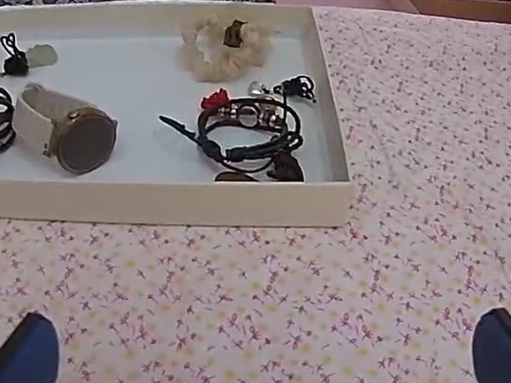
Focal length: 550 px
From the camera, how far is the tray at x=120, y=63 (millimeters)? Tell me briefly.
The distance between the lens and the tray at x=120, y=63 is 450mm.
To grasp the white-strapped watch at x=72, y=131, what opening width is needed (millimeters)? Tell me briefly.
To fit around the white-strapped watch at x=72, y=131, the fingers should spread 41mm.
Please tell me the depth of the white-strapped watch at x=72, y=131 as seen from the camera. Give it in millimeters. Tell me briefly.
The camera is separated from the white-strapped watch at x=72, y=131 by 317mm.
